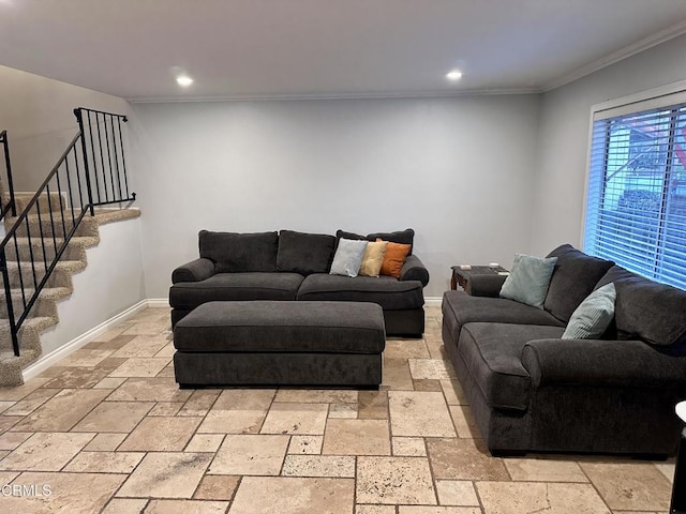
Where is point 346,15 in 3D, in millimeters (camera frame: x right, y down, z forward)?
(20, -1278, 2461)

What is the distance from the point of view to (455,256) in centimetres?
531

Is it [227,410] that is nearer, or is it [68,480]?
[68,480]

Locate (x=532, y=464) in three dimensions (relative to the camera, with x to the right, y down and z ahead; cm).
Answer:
(100, 109, 245)

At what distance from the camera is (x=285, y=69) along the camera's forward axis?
12.4 ft

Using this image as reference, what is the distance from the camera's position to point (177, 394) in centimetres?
327

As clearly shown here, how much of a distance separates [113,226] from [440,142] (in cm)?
359

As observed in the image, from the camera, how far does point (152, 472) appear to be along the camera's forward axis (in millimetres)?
2410

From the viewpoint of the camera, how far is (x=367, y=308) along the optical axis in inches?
141

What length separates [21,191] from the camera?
17.6 feet

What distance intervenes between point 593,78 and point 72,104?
5267 millimetres

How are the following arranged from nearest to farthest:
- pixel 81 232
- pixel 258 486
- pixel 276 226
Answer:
pixel 258 486
pixel 81 232
pixel 276 226

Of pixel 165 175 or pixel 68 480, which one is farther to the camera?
pixel 165 175

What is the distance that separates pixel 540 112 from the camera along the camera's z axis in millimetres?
4988

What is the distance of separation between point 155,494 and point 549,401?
2.02 meters

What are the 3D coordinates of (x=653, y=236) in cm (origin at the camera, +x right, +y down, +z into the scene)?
(209, -14, 314)

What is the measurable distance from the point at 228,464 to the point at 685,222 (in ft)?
9.83

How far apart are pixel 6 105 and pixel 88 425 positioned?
13.8 ft

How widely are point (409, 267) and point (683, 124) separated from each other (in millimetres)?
2336

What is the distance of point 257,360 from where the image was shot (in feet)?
10.7

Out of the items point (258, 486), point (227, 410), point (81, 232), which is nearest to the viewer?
point (258, 486)

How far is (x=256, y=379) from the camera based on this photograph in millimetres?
3281
